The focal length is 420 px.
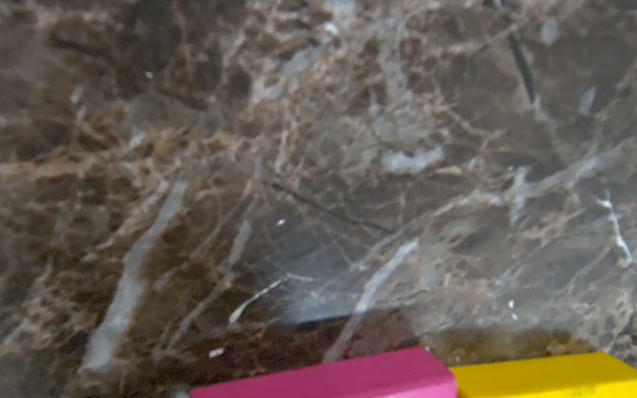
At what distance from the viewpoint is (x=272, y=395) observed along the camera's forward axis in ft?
0.28

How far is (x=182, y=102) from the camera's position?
80mm

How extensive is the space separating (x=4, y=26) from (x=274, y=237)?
60 millimetres

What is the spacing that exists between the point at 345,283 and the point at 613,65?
0.08 meters

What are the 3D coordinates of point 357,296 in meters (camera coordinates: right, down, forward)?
(0.009, 0.022, 0.102)

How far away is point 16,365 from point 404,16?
10.4 cm

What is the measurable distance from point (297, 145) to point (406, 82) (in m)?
0.03

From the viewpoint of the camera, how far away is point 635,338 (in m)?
0.14

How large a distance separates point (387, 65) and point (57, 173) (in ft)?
0.23

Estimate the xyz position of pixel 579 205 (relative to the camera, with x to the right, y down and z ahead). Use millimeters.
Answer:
(68, 2, 122)

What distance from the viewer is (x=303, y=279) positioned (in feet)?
0.32

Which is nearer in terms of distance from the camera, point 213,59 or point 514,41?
point 213,59

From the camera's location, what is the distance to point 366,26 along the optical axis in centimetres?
9.1

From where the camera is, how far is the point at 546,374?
11.7 cm

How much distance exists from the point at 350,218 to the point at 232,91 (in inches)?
1.45

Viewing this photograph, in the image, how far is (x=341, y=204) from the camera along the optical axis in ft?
0.32

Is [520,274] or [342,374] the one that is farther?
[520,274]

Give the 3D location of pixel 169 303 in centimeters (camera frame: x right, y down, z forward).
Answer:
(-3.2, 2.1, 8.6)

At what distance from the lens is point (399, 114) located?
97 millimetres

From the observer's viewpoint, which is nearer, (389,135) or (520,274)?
(389,135)

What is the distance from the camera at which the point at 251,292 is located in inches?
3.62
